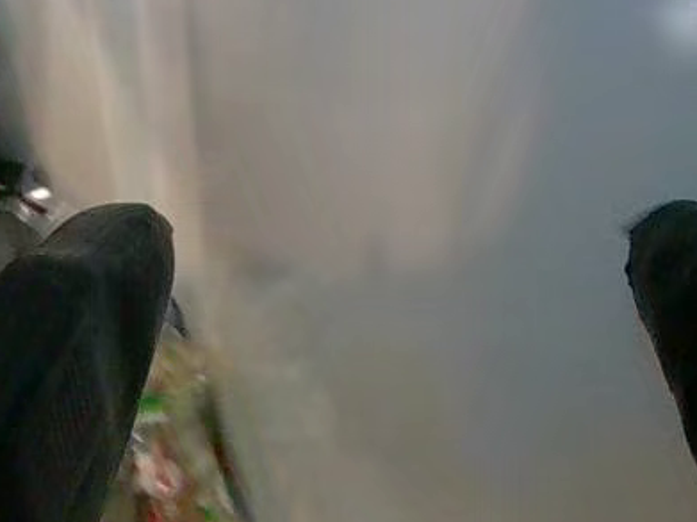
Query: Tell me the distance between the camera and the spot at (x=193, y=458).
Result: 40 centimeters
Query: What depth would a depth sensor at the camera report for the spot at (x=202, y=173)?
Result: 41 centimeters
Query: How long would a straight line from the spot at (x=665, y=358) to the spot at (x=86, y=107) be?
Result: 47 centimeters
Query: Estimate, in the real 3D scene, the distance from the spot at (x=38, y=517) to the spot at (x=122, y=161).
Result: 43 centimeters
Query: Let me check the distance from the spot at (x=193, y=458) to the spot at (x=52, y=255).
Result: 35 centimeters
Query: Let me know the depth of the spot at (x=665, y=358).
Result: 10 centimeters
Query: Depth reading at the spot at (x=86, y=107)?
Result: 49 centimeters
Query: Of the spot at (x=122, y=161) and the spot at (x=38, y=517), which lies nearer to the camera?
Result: The spot at (x=38, y=517)
